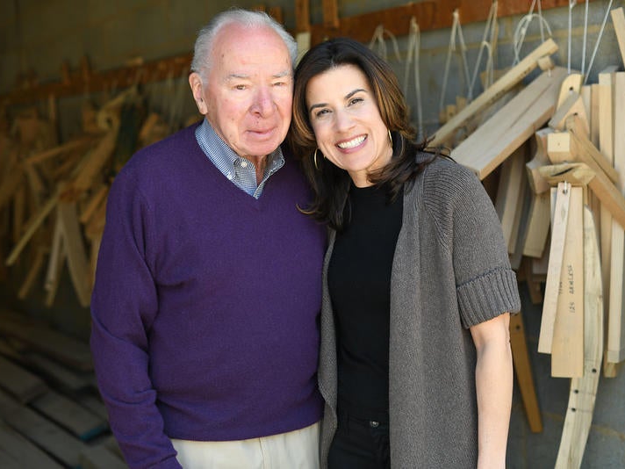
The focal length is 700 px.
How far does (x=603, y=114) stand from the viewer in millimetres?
1933

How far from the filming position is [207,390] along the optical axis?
1656mm

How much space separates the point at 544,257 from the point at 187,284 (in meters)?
1.08

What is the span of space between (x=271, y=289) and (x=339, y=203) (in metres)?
0.27

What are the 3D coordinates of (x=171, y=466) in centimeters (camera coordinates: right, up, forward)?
(-32, -53, 160)

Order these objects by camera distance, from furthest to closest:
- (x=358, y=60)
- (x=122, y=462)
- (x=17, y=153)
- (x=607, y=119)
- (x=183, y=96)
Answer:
(x=17, y=153) → (x=183, y=96) → (x=122, y=462) → (x=607, y=119) → (x=358, y=60)

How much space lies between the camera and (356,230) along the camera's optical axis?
169cm

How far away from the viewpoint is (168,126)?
387 cm

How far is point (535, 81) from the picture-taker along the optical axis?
2.10m

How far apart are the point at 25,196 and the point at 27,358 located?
118 centimetres

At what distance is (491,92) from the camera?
2174 mm

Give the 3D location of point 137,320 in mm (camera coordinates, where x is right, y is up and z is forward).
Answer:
(-402, -197, 1621)

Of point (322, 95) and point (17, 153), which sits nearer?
point (322, 95)

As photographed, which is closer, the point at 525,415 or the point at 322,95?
the point at 322,95

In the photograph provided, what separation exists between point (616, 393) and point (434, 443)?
81 cm

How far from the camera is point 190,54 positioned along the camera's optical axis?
12.2 feet

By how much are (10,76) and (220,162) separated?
15.3ft

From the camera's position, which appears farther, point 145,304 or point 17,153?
point 17,153

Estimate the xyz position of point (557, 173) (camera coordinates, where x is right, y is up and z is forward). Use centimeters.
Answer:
(64, 16, 185)

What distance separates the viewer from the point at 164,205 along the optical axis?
1.63 meters

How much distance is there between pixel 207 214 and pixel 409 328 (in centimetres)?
54

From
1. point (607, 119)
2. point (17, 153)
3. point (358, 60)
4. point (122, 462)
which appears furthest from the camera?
point (17, 153)

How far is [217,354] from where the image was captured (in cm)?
164
